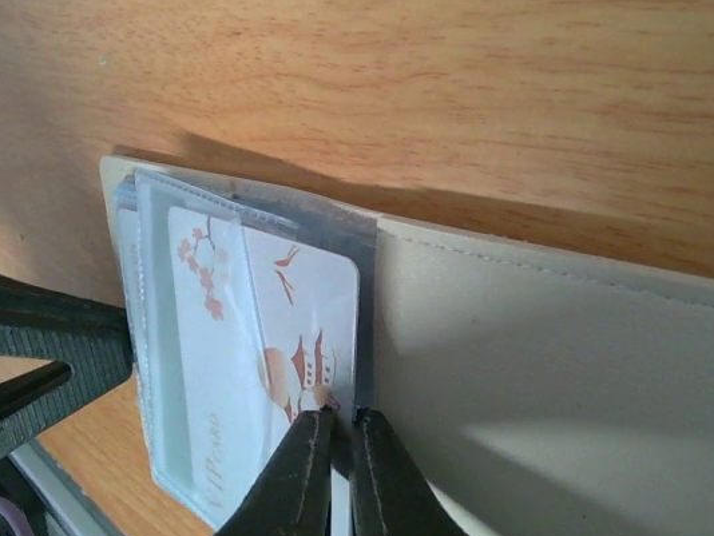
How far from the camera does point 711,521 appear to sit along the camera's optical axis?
0.235ft

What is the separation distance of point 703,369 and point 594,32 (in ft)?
0.147

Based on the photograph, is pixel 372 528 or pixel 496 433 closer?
pixel 372 528

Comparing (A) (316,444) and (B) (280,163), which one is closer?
(A) (316,444)

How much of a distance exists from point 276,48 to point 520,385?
2.96 inches

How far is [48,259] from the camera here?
203mm

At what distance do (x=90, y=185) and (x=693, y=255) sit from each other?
0.162 metres

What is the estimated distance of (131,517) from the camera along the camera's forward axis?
0.222 meters

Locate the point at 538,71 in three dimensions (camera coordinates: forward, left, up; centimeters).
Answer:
(7.2, -2.5, 2.7)

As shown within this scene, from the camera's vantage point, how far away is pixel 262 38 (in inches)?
3.98

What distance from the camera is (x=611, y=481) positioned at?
7.9 centimetres

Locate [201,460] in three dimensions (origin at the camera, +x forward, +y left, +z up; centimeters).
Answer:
(13.7, 4.1, -5.0)

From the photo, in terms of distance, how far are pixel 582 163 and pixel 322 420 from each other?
5.6 centimetres

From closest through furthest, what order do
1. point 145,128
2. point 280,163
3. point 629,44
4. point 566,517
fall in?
point 629,44, point 566,517, point 280,163, point 145,128

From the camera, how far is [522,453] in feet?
0.280

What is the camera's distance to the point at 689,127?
0.063 metres

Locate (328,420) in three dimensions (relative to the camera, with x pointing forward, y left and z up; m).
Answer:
(0.090, 0.005, -0.026)

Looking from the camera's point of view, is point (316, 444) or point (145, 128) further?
point (145, 128)

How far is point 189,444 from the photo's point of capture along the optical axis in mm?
140

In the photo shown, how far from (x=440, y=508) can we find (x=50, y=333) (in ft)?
0.389

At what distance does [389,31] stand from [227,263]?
55mm

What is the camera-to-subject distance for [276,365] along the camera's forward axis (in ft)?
0.345

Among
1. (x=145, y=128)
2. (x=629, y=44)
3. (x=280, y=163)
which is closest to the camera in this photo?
(x=629, y=44)
